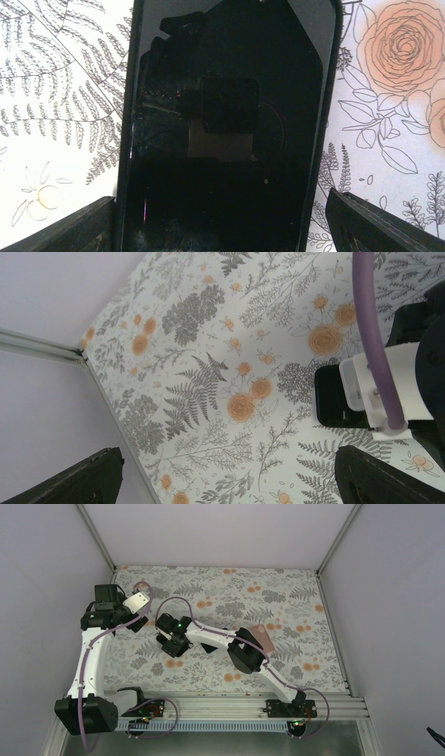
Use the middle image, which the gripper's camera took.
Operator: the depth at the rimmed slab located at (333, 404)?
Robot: 26.8 centimetres.
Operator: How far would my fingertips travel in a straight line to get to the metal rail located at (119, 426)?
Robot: 40.1 centimetres.
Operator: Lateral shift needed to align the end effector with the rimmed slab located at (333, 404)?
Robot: Right by 12.6 centimetres.
